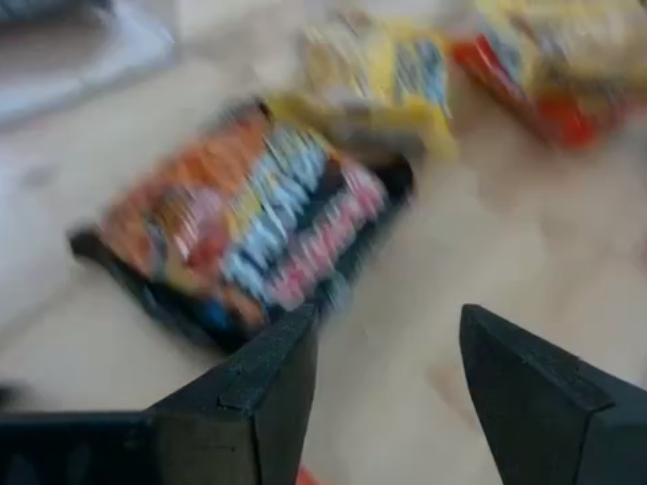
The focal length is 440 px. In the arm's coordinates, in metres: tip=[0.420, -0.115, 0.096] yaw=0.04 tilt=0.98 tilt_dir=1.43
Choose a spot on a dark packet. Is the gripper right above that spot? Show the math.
Dark packet: at (245, 221)
Where the gripper would land: (317, 416)
Offset right in the image ≈ -0.041 m
Offset up in the image ≈ 0.076 m
Image right, in the arm's axes = (cos(yaw), sin(yaw)) = (cos(0.04), sin(0.04)) = (0.999, 0.040)
Image up, in the arm's axes = (-sin(yaw), cos(yaw)) = (-0.040, 0.999)
Move = offset right × image right + offset up × image up = -0.041 × (0.999, 0.040) + 0.076 × (-0.040, 0.999) = (-0.044, 0.074) m
New position = tip + move = (0.420, -0.115) + (-0.044, 0.074) = (0.376, -0.041) m
Length of the move = √((-0.044)² + 0.074²) = 0.086 m
Lined up (within 0.02 m)? 0.086 ≥ 0.02, so no
